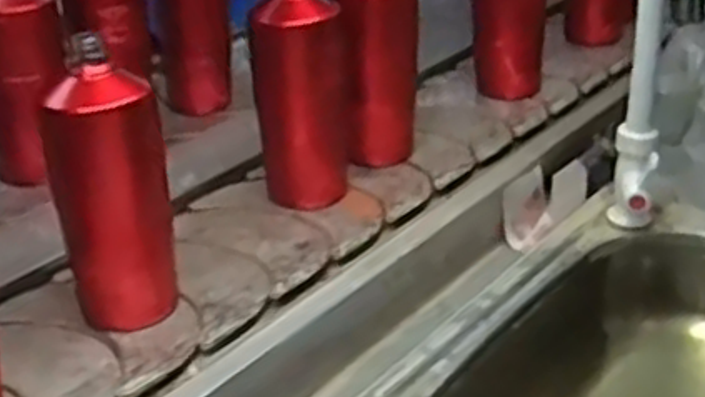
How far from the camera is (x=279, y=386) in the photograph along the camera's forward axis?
76.1 centimetres

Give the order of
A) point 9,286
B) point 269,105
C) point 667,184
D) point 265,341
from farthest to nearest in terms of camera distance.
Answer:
point 667,184
point 269,105
point 9,286
point 265,341

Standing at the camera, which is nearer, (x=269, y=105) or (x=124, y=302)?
(x=124, y=302)

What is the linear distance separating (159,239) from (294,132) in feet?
0.650

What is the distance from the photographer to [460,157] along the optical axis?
1053 millimetres

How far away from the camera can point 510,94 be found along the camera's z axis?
1194 mm

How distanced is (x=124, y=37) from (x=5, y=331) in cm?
38.2

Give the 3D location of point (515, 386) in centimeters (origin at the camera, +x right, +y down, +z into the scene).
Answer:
(16.5, 18.9, 104.9)

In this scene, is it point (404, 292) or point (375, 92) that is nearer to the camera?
point (404, 292)

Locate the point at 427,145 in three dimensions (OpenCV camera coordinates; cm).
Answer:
(7.9, -5.5, 108.9)

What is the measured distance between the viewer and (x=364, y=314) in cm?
80.6

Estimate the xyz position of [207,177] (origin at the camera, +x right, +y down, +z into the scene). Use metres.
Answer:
(-0.140, -0.020, 1.004)

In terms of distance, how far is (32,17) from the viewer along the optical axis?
971 millimetres

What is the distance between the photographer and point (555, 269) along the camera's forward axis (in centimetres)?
89.9

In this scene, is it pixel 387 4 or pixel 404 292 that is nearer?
pixel 404 292

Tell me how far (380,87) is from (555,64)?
338mm

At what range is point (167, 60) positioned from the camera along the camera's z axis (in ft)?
3.832

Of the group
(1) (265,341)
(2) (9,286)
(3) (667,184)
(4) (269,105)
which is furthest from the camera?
(3) (667,184)

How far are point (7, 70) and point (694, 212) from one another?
2.153 ft

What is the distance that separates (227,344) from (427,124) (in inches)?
17.92

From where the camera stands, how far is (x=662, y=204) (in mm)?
1016

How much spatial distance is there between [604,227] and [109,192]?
18.14 inches

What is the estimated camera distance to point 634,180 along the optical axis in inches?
35.79
